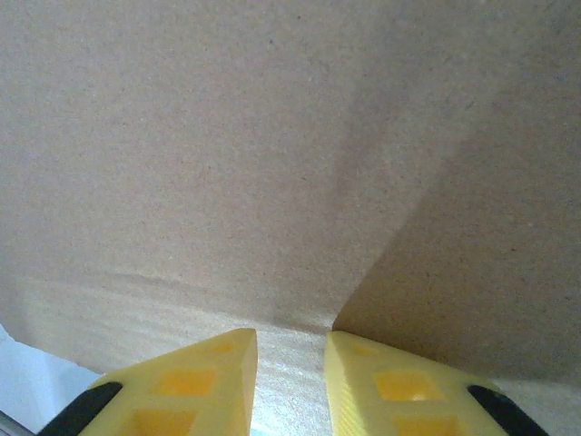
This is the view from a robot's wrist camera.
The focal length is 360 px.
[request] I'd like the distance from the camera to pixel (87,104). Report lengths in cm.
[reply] 10.0 cm or so.
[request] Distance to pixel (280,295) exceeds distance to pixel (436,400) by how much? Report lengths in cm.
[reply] Approximately 3.6 cm.
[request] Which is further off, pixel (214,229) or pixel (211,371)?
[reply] Pixel (214,229) is deeper.
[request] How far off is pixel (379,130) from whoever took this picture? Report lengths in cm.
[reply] Approximately 6.4 cm.
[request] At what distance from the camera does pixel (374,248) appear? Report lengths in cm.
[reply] Pixel (374,248) sits about 7.4 cm away.
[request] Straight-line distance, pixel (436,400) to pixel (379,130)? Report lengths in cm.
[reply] About 4.8 cm, straight-line.
